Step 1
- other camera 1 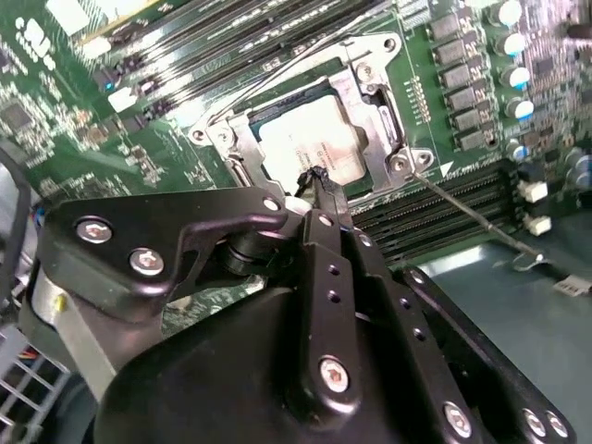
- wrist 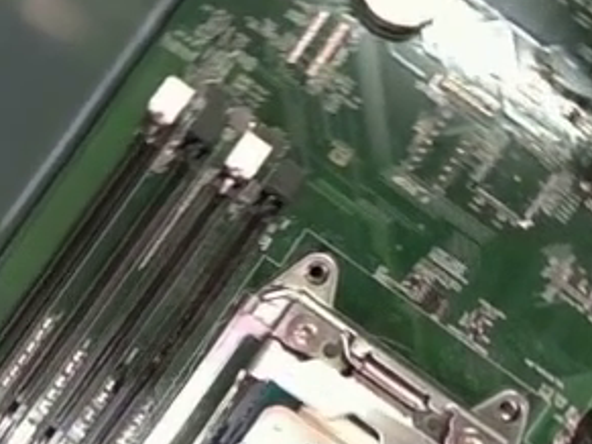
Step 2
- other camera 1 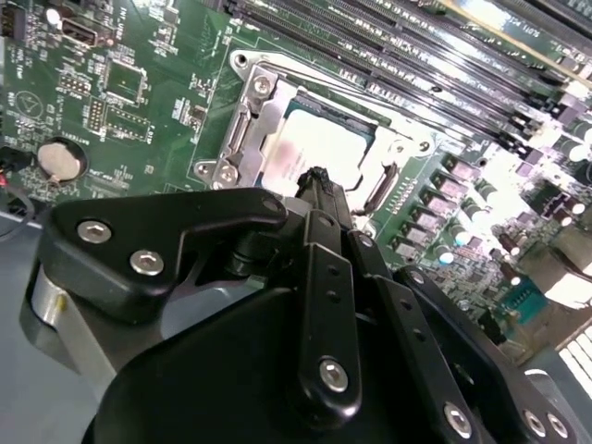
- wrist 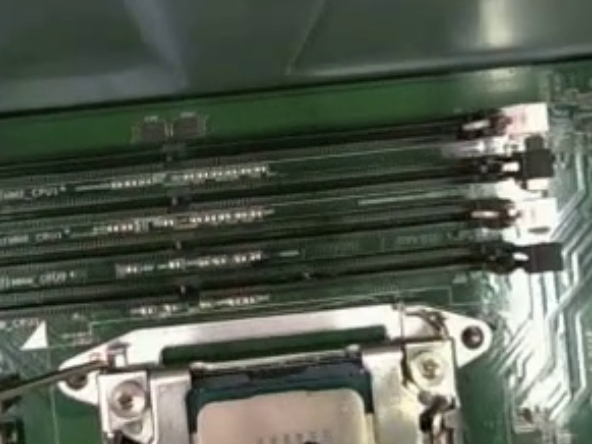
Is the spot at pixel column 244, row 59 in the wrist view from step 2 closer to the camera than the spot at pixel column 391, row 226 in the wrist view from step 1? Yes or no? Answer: Yes
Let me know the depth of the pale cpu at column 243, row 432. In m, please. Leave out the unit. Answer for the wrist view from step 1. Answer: 0.19
